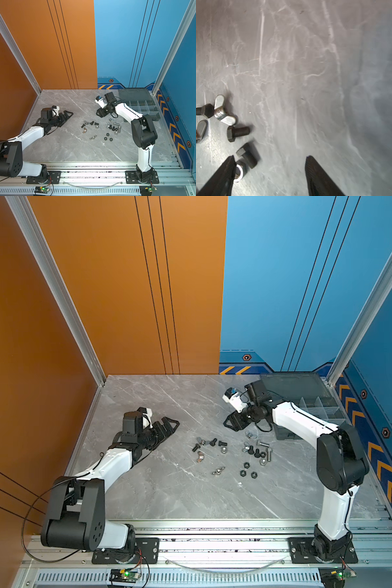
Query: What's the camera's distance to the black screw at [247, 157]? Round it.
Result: Approximately 17 centimeters.
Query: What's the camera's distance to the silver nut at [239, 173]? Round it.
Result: Approximately 17 centimeters.
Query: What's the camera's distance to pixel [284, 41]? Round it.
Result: Approximately 22 centimeters.
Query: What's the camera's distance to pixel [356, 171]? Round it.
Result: Approximately 19 centimeters.
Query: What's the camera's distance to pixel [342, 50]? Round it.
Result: Approximately 22 centimeters.
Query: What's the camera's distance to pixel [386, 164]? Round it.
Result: Approximately 19 centimeters.
